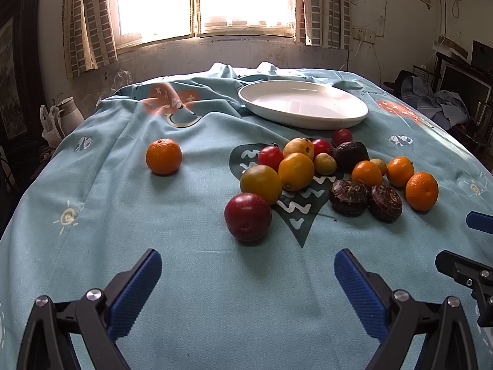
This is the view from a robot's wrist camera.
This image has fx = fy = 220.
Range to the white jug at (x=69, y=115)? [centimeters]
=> 66.8 centimeters.
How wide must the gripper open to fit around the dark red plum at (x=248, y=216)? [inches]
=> 1.4 inches.
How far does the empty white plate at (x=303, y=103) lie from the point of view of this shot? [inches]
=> 16.6 inches.
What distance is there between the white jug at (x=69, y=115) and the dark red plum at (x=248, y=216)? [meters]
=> 1.003 meters.
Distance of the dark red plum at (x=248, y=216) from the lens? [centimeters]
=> 16.1 centimeters.
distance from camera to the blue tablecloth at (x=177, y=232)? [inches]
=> 7.2 inches.
